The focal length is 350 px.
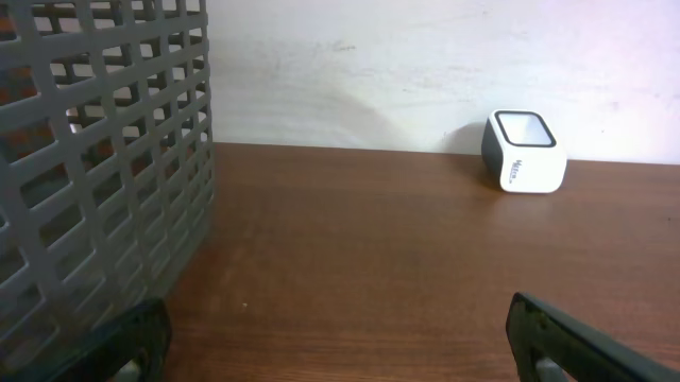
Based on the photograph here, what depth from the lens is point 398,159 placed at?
59.5 centimetres

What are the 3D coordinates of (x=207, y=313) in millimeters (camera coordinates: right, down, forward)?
(-117, 107, 301)

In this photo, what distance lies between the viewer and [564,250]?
1.275 ft

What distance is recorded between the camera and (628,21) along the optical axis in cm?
51.4

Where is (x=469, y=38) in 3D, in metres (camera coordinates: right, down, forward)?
(0.202, -0.242, 0.542)

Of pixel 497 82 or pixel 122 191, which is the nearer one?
pixel 122 191

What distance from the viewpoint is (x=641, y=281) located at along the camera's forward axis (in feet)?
1.145

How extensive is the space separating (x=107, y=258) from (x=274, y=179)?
31.8 cm

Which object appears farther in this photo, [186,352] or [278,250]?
[278,250]

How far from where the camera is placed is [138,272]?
0.817ft

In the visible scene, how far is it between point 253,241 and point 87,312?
0.199 m

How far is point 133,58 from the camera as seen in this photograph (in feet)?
0.685

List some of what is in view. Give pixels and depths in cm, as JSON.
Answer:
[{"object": "scanner", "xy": [523, 152], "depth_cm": 48.0}]

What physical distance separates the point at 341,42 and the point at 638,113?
1.675 feet

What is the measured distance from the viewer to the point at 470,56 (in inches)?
21.82

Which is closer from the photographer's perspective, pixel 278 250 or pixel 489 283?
pixel 489 283

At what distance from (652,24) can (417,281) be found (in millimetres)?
547

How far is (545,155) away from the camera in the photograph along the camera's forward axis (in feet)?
1.567
